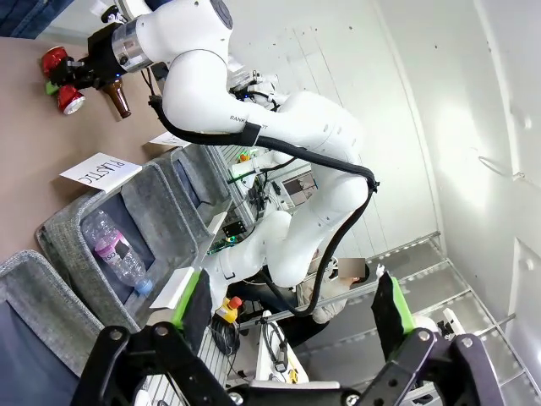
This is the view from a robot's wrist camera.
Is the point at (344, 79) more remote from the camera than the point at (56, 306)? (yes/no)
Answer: yes
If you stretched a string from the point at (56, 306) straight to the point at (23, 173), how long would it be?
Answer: 23.3 centimetres
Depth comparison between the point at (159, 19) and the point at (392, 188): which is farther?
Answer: the point at (392, 188)
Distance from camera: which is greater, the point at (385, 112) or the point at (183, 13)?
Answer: the point at (385, 112)
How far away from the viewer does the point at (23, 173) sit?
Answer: 36.2 centimetres
